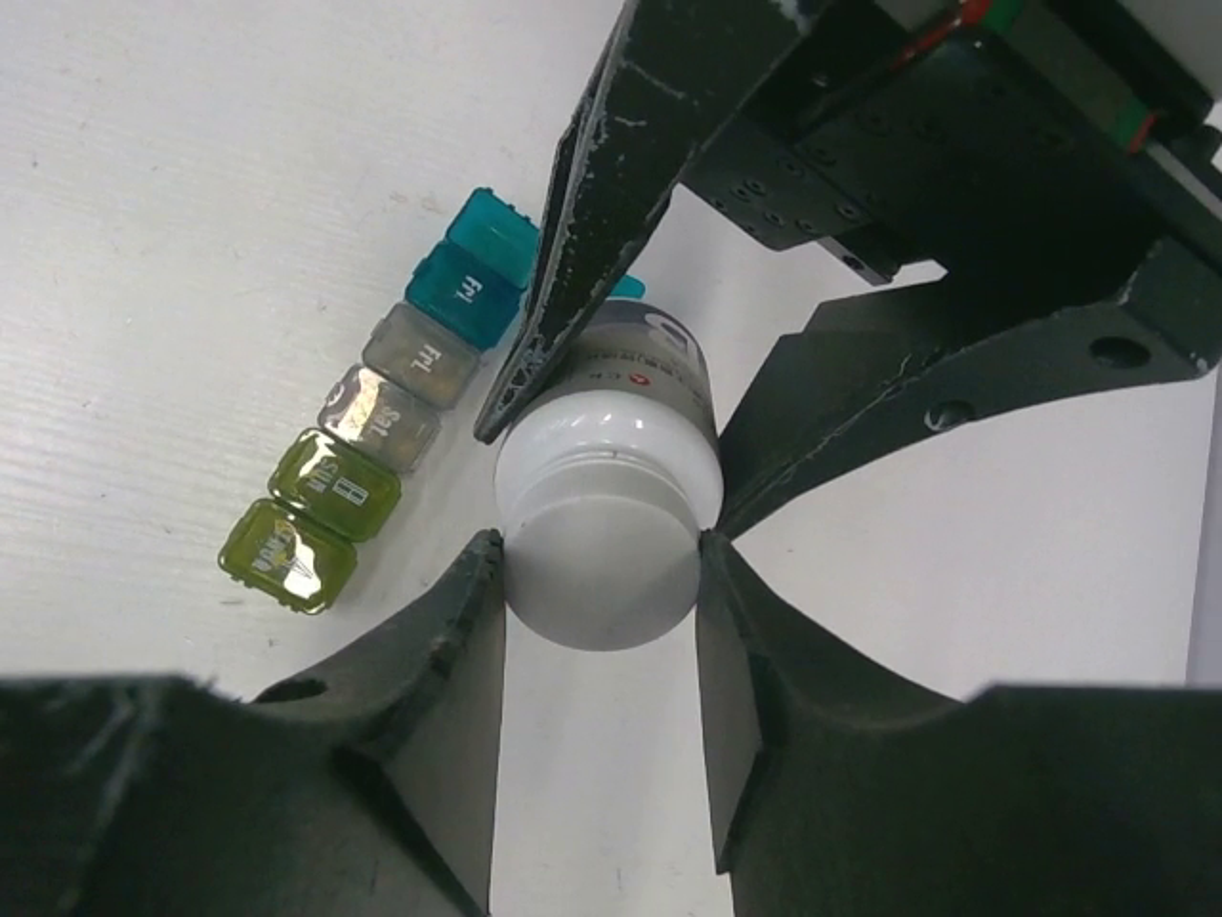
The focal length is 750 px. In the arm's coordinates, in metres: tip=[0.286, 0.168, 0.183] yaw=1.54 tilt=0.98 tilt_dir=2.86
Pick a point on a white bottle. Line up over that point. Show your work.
White bottle: pixel (608, 472)
Where the gripper would land: (606, 551)
Offset right in the image: about -0.004 m
Offset up in the image: about 0.015 m
Image right, in the arm's axes = (cos(yaw), sin(yaw)) = (cos(1.54), sin(1.54)) = (0.031, 1.000)
Image up, in the arm's axes = (-sin(yaw), cos(yaw)) = (-1.000, 0.031)
Move = offset right * image right + offset up * image up = -0.004 * (0.031, 1.000) + 0.015 * (-1.000, 0.031) = (-0.015, -0.004) m
Goal = tip + move = (0.286, 0.168) + (-0.015, -0.004) = (0.271, 0.164) m
Distance to move = sqrt((-0.015)^2 + (-0.004)^2) = 0.016 m
Lined up before moving (within 0.02 m)? 0.016 < 0.02, so yes
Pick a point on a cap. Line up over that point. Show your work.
Cap: pixel (600, 535)
Where the gripper would land: (606, 551)
Offset right in the image: about -0.007 m
Offset up in the image: about 0.004 m
Image right, in the arm's axes = (cos(yaw), sin(yaw)) = (cos(1.54), sin(1.54)) = (0.031, 1.000)
Image up, in the arm's axes = (-sin(yaw), cos(yaw)) = (-1.000, 0.031)
Move = offset right * image right + offset up * image up = -0.007 * (0.031, 1.000) + 0.004 * (-1.000, 0.031) = (-0.004, -0.007) m
Goal = tip + move = (0.286, 0.168) + (-0.004, -0.007) = (0.282, 0.161) m
Distance to move = sqrt((-0.004)^2 + (-0.007)^2) = 0.008 m
Lined up before moving (within 0.02 m)? 0.008 < 0.02, so yes
